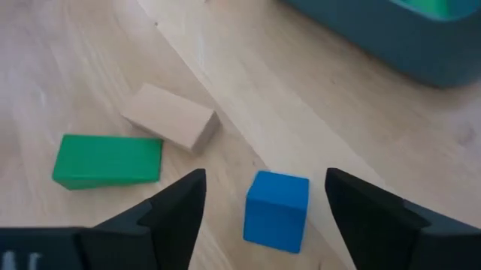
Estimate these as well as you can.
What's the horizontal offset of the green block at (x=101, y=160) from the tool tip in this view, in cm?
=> The TCP must translate sideways to align with the green block at (x=101, y=160), by 9.6 cm to the left.
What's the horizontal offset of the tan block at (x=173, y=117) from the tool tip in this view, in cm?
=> The TCP must translate sideways to align with the tan block at (x=173, y=117), by 5.5 cm to the left.
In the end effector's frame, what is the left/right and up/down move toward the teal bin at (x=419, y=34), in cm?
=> The in-plane displacement from the gripper axis to the teal bin at (x=419, y=34) amounts to 7.9 cm to the right and 6.1 cm up.
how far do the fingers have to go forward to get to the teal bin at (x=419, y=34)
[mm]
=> The teal bin at (x=419, y=34) lies ahead of the gripper tips, along the gripper axis, by 36 mm.
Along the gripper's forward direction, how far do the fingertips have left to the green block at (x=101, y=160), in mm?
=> The along-axis distance from the fingertips to the green block at (x=101, y=160) works out to 36 mm.
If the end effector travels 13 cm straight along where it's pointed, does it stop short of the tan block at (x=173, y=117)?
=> no
